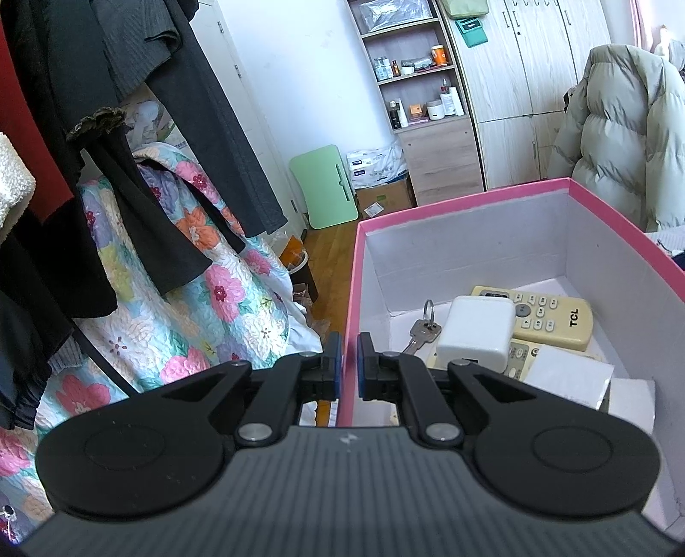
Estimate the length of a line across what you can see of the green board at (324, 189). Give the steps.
True span ≈ 58.9 cm
Opposite edges: (311, 151), (337, 224)
Apparent span = √((337 − 311)² + (224 − 151)²) = 77 px
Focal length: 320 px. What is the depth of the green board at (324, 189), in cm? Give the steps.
Distance = focal length × true span ÷ apparent span = 320 × 58.9 ÷ 77 = 244.8 cm
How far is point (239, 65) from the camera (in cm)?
186.3
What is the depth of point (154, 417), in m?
0.055
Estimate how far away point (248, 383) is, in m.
0.085
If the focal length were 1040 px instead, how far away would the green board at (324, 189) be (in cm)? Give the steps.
Distance = focal length × true span ÷ apparent span = 1040 × 58.9 ÷ 77 = 795.5 cm
